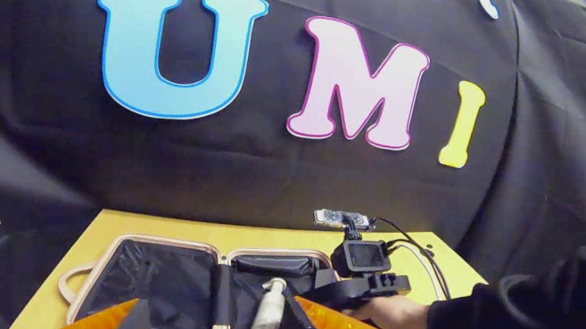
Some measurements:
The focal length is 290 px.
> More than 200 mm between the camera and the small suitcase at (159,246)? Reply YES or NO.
YES.
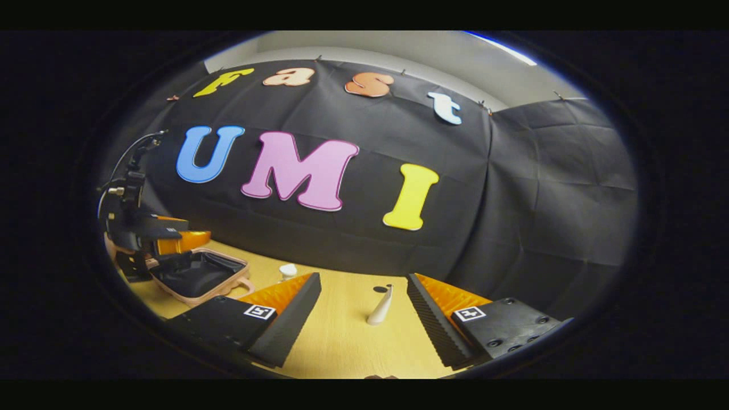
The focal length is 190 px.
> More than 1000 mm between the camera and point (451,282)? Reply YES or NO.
NO.
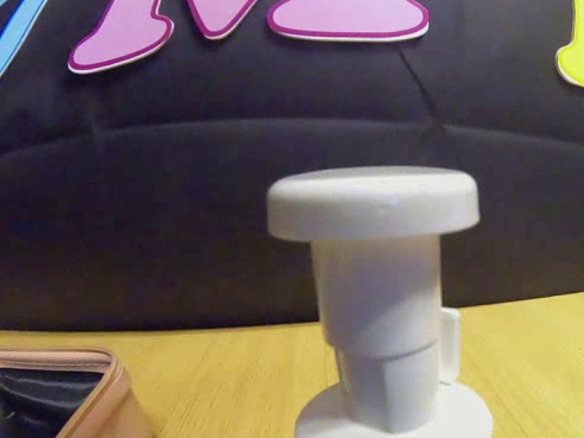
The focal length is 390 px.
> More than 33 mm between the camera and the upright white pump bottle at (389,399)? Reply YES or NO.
YES.
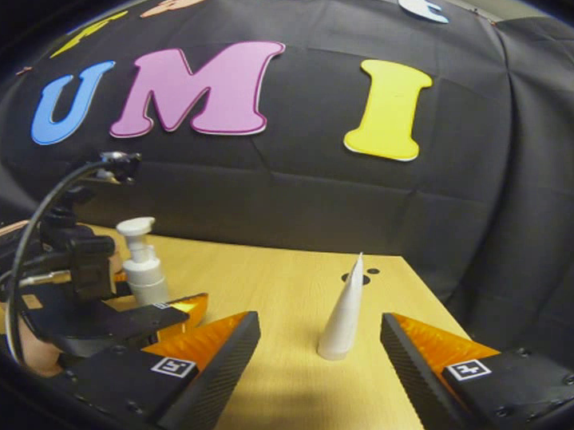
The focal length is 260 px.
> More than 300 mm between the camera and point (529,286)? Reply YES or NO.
YES.
